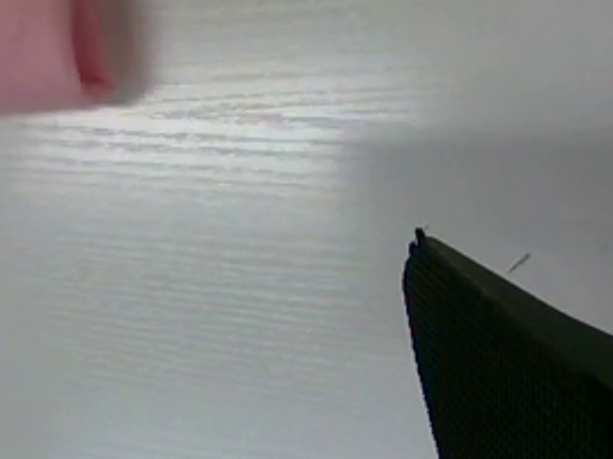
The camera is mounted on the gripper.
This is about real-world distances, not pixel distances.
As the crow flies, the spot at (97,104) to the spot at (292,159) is 7.2 cm.
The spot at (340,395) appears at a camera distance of 30.8 cm.
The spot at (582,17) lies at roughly 27.2 cm from the camera.
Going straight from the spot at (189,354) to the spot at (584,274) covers 13.2 cm.
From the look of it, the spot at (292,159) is 30.1 cm from the camera.
